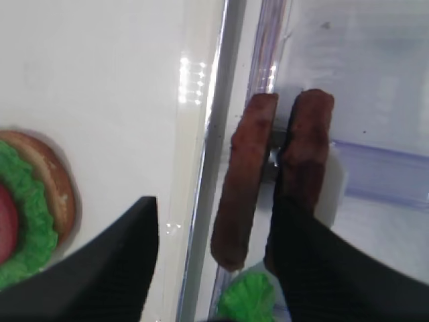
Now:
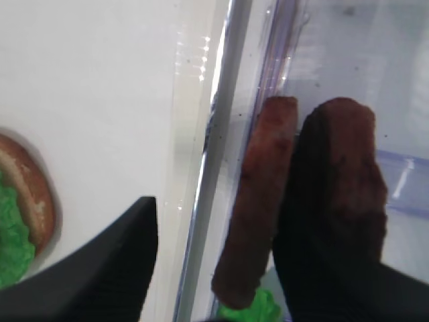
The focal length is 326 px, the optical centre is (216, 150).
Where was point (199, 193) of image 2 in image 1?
[200, 185]
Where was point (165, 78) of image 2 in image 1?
[171, 86]
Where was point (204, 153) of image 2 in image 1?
[203, 148]
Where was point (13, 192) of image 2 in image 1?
[41, 185]
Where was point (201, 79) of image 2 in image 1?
[200, 85]
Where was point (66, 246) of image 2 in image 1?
[84, 237]
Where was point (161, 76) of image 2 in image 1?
[167, 84]
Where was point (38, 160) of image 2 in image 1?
[63, 159]
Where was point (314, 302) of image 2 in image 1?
on the gripper
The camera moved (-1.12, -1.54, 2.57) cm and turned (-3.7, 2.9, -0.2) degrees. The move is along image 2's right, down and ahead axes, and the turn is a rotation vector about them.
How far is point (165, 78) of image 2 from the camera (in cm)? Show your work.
In image 1: (171, 86)
Lens distortion: small
Without the rotation = (171, 86) rotated by (3.7, -2.9, 0.2) degrees = (154, 63)
Shift in y = 63 − 78 = -15 px
Pixels from centre = 63 − 150 = -87 px
Depth = (focal length × move down − pixels from centre × move ahead) ÷ shift = (326 × (-1.54) − (-87) × 2.57) ÷ (-15) = (-502.04 − (-223.59)) ÷ (-15) = -278.45 ÷ (-15) = 18.6 cm
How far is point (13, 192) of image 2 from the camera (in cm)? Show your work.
In image 1: (41, 185)
Lens distortion: small
Without the rotation = (41, 185) rotated by (3.7, -2.9, 0.2) degrees = (20, 164)
Shift in y = 164 − 192 = -28 px
Pixels from centre = 164 − 150 = 14 px
Depth = (focal length × move down − pixels from centre × move ahead) ÷ shift = (326 × (-1.54) − 14 × 2.57) ÷ (-28) = (-502.04 − 35.98) ÷ (-28) = -538.02 ÷ (-28) = 19.2 cm
